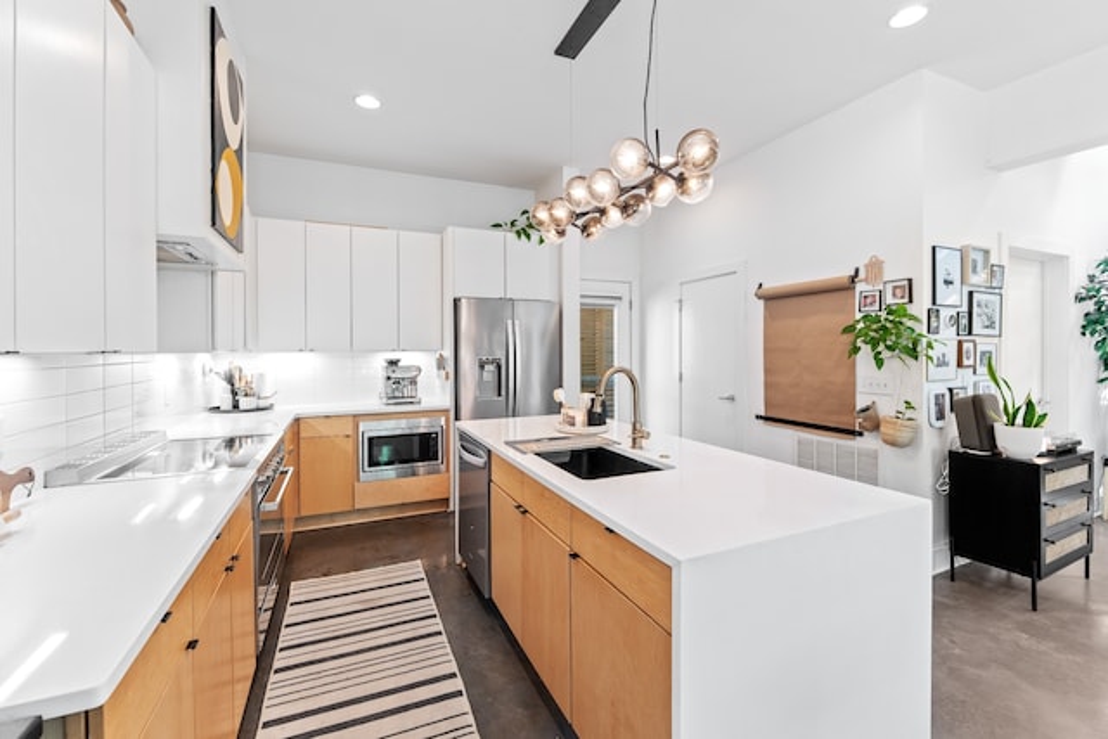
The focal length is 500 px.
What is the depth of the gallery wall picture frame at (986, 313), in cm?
317.4
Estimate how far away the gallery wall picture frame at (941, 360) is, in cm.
299.6
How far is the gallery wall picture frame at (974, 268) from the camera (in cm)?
308.0
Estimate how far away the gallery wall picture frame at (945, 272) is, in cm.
297.1
